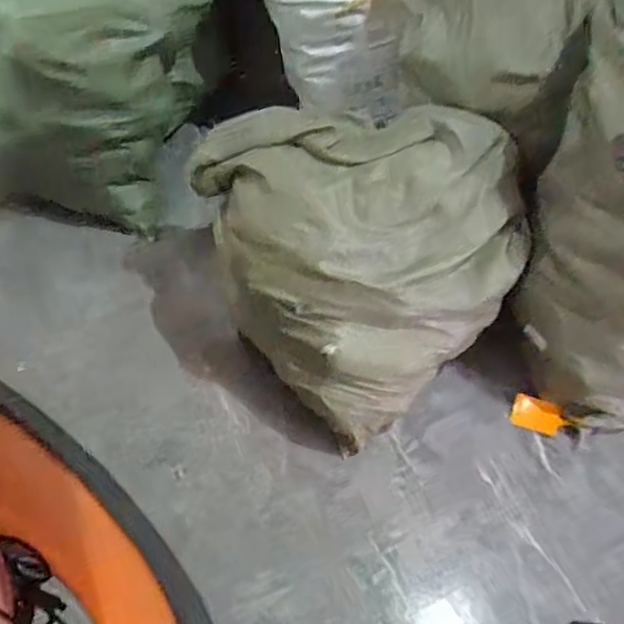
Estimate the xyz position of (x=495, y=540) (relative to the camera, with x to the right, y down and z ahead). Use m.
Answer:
(0.354, 0.441, 1.145)

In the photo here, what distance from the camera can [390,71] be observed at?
1.426 m

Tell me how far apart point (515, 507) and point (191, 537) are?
2.107 ft

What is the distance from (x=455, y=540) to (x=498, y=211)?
640mm

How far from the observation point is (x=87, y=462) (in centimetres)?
47.0

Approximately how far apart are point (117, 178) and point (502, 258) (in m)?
0.928

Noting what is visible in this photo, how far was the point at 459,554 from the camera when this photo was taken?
3.715 ft

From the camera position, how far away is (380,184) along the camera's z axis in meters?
1.141

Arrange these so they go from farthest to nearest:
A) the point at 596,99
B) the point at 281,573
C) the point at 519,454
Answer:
the point at 519,454 → the point at 281,573 → the point at 596,99

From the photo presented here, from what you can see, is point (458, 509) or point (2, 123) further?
point (2, 123)

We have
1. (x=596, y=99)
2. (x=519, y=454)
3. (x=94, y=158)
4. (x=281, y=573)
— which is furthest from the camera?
(x=94, y=158)

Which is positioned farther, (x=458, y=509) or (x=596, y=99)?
(x=458, y=509)

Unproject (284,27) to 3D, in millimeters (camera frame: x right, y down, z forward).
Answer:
(-67, -683, 1420)

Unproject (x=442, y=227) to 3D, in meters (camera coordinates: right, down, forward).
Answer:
(0.248, -0.161, 1.123)

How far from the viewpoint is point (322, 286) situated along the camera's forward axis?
1.108m

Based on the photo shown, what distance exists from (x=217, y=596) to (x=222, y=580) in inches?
1.11

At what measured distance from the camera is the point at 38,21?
120.2 cm

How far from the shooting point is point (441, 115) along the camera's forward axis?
1.119 m

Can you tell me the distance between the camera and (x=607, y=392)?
1235mm

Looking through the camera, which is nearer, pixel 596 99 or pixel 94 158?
pixel 596 99

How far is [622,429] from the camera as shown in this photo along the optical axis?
127.4cm

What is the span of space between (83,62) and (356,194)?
0.657 meters

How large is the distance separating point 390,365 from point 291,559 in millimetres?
413
